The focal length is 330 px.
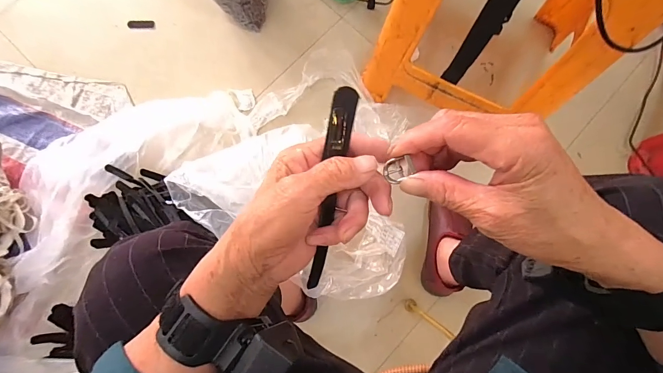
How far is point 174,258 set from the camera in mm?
278

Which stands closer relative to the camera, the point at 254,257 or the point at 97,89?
the point at 254,257

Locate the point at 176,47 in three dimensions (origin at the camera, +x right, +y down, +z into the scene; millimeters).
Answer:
(-368, -329, 790)

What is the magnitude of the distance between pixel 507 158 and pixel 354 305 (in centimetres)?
58.5

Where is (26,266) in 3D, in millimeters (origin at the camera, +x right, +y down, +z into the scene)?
(-577, 150, 627)

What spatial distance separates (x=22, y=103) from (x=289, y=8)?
2.140 ft

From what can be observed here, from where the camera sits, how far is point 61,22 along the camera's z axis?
800 mm

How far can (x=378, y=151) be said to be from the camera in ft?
0.759

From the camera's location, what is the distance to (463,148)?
0.602 feet

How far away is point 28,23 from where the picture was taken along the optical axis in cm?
80.4

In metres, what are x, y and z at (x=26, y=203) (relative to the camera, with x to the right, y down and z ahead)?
(-0.636, 0.035, 0.692)

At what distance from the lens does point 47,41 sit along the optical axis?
791mm

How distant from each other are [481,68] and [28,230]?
1.058 meters

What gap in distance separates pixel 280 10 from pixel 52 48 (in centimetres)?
54.9

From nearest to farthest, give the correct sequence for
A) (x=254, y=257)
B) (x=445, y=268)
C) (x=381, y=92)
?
(x=254, y=257) → (x=445, y=268) → (x=381, y=92)

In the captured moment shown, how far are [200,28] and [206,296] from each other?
31.09 inches

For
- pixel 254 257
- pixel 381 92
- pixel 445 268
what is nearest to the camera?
pixel 254 257

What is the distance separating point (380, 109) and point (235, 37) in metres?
0.396

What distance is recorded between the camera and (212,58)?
2.591ft

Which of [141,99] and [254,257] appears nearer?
[254,257]

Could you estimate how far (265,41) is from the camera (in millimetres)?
812

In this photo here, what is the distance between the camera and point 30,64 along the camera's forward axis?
778mm

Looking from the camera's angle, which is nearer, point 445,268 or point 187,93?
point 445,268
